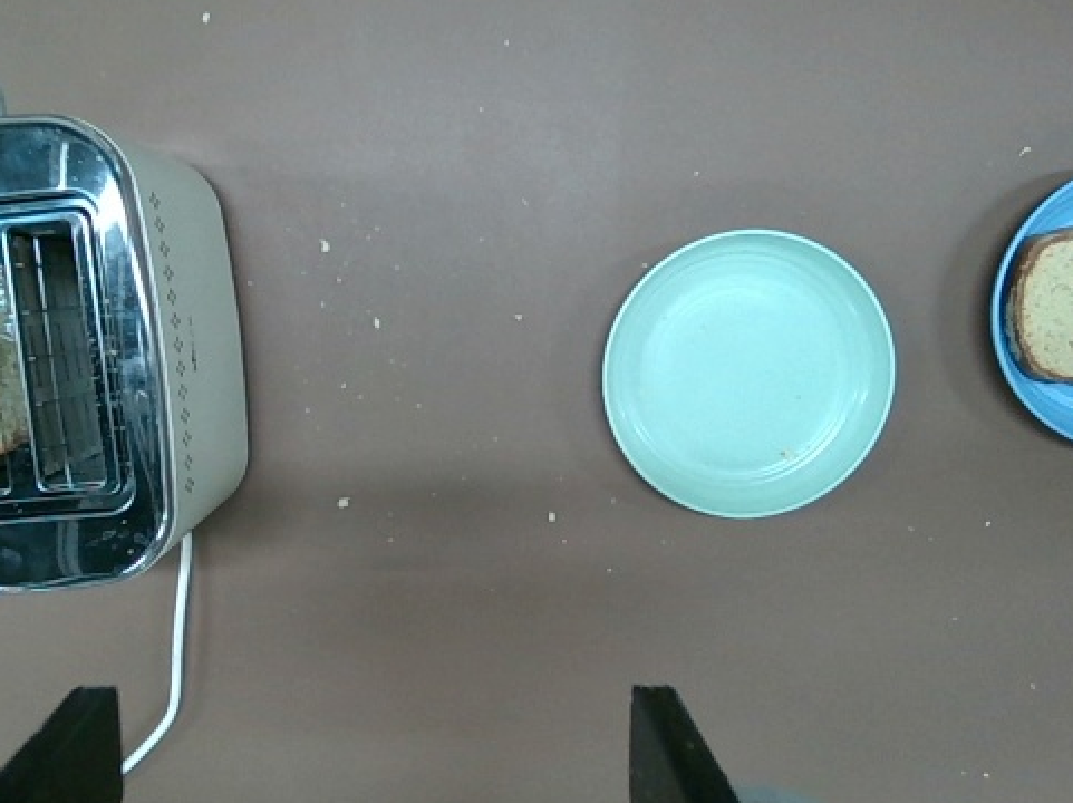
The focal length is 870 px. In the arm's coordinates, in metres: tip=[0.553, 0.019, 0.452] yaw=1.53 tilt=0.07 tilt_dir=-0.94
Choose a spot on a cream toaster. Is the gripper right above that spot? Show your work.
Cream toaster: at (50, 353)
Spot straight below the gripper: (456, 378)
Gap right in the picture ≈ -0.217 m
Gap up in the picture ≈ 0.039 m
Picture right, in the arm's axes = (cos(yaw), sin(yaw)) = (cos(1.53), sin(1.53)) = (0.041, 0.999)
Picture up, in the arm's axes = (-sin(yaw), cos(yaw)) = (-0.999, 0.041)
Move = gap right · picture right + gap up · picture up = -0.217 · (0.041, 0.999) + 0.039 · (-0.999, 0.041) = (-0.048, -0.215) m
Target = tip + move = (0.553, 0.019) + (-0.048, -0.215) = (0.505, -0.196) m
Length of the move = √((-0.048)² + (-0.215)²) = 0.220 m
Lined up (within 0.02 m)? 0.220 ≥ 0.02, so no
